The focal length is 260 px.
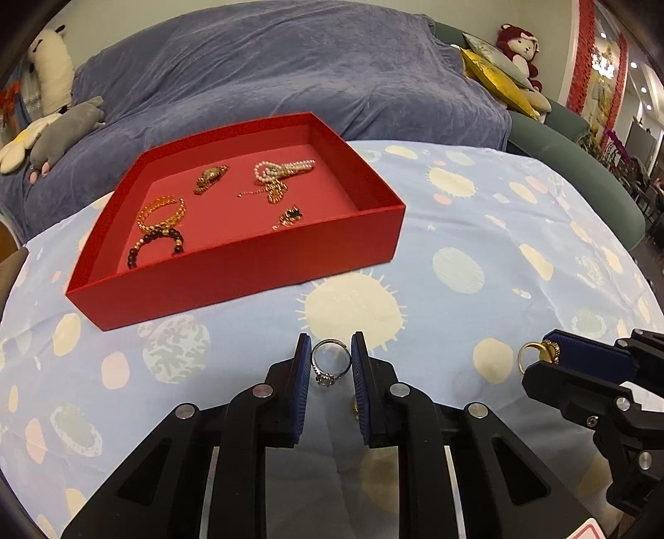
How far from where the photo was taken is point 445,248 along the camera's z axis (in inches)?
8.09

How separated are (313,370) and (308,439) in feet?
0.13

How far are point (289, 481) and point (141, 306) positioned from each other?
13.9 centimetres

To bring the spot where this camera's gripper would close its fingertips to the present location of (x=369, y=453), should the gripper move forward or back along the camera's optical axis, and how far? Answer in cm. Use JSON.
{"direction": "back", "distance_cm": 2.2}

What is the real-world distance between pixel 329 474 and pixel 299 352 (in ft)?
0.22

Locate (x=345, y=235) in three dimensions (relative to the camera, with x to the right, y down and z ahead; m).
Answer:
(0.007, -0.026, 0.152)

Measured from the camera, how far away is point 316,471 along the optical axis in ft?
0.33

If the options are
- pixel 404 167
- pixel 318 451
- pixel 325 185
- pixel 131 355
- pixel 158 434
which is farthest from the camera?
pixel 404 167

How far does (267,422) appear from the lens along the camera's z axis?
2.69 inches

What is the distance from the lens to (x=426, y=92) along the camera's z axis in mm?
712

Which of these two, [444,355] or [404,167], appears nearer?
[444,355]

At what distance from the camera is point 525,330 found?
154mm

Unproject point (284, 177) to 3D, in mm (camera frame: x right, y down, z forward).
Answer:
(-54, -112, 264)

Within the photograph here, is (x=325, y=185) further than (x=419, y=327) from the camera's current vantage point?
Yes

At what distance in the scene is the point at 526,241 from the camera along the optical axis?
220mm

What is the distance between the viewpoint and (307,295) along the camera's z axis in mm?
170

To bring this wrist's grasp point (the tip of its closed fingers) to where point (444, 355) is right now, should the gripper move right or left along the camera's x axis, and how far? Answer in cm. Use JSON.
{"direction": "right", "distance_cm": 6.9}

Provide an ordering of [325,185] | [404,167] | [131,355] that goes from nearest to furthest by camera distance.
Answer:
[131,355] → [325,185] → [404,167]

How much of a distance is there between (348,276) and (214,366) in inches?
4.23

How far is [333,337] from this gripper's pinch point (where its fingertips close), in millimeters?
21

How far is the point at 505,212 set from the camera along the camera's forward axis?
251mm

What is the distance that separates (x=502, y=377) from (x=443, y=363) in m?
0.05

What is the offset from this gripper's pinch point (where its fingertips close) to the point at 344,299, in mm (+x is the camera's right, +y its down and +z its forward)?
(7, -21, 38)

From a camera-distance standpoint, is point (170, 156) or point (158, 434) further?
point (170, 156)

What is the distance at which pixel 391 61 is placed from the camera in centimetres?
83.9

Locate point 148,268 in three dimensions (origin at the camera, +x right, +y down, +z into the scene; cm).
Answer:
(-10.4, -0.6, 11.7)
